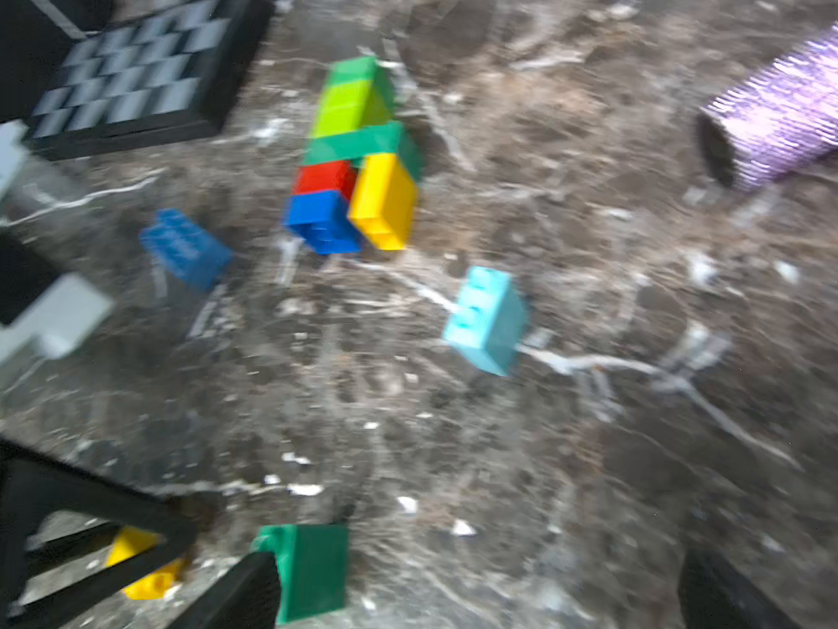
When the green brick at (310, 549) and the glittery purple microphone at (821, 76) are compared by distance to the fingertips, the closer is the green brick.
The arm's lateral step to align the jaws with the narrow yellow brick at (384, 197) is 1.9 in left.
The lateral correction needed for the blue brick at (319, 221) is to the left.
Moving straight along its axis, the tool tip reaches the level of the blue brick at (319, 221) after 7.0 in.
To aim directly at the narrow yellow brick at (384, 197), the end effector must shift, in its own camera frame, up.
To point right at the blue brick at (319, 221), the image-frame shift for the gripper is up.
